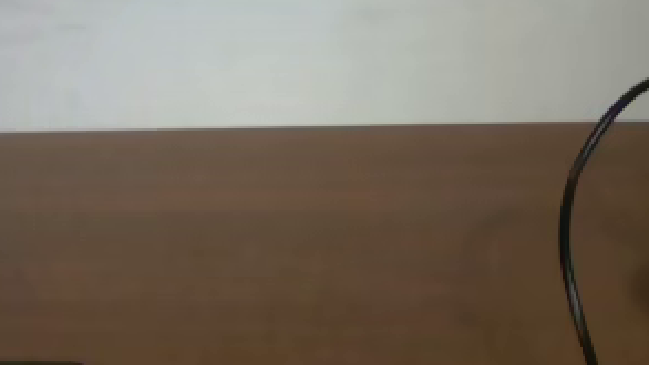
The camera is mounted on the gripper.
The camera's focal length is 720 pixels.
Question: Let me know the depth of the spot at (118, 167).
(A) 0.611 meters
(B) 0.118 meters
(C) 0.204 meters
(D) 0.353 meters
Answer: A

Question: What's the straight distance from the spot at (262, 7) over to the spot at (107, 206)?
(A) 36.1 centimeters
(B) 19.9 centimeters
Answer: B

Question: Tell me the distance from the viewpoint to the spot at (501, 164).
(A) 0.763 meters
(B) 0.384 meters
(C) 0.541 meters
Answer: C

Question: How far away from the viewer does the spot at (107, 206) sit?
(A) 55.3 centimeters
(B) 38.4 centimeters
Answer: A

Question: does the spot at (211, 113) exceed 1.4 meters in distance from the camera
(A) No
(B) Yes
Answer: A

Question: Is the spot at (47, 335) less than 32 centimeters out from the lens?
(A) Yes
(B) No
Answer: B

